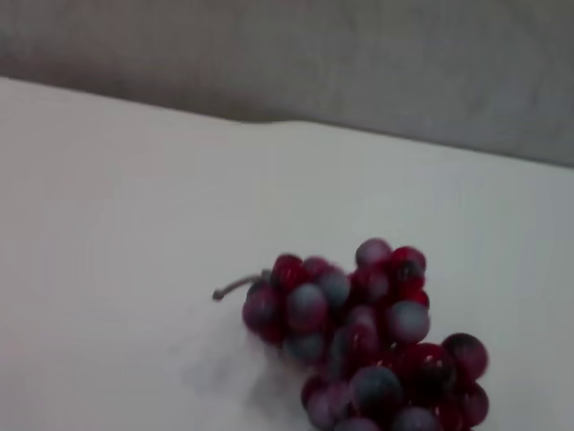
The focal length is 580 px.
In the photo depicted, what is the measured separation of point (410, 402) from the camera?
21.2 centimetres

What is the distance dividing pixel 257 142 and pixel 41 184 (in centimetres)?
16.1

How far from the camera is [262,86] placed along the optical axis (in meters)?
0.52

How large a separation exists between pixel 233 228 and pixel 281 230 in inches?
1.18

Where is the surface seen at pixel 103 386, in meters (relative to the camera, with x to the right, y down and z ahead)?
(-0.082, 0.077, 0.265)

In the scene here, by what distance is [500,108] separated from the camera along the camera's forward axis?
48.0 cm

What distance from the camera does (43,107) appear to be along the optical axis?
18.70 inches

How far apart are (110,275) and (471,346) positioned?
0.637 feet

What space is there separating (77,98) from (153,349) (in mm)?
289

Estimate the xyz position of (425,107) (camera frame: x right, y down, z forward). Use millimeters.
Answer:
(117, -92, 495)

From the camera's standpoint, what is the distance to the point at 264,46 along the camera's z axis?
0.50 metres

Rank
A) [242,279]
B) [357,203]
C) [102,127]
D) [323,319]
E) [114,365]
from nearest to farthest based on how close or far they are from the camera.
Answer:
[323,319], [114,365], [242,279], [357,203], [102,127]

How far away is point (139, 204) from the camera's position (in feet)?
1.25

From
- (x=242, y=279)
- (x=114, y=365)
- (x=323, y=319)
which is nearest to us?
(x=323, y=319)

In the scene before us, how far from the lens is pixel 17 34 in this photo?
1.792 feet

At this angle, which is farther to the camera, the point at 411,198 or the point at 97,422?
the point at 411,198

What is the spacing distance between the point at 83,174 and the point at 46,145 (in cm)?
5.0

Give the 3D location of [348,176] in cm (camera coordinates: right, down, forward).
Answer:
(4.6, -2.9, 43.3)

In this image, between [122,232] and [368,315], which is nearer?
[368,315]

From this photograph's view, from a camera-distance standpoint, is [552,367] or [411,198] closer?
[552,367]

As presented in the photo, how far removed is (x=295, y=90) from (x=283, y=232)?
0.19 meters

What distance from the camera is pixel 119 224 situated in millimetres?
361

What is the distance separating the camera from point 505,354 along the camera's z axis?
303mm
